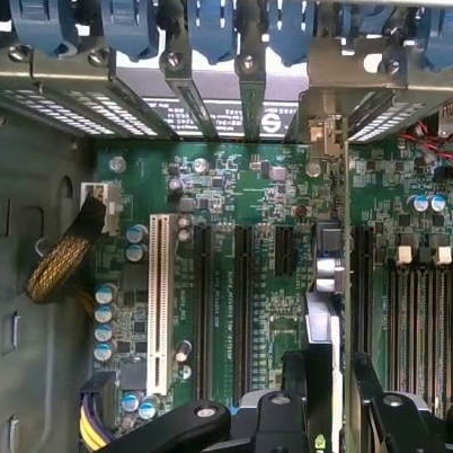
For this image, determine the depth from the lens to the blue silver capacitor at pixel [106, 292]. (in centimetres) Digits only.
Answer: 21.7
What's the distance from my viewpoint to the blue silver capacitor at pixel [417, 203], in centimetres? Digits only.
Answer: 23.2
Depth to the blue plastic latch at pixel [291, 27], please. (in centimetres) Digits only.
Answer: 11.2
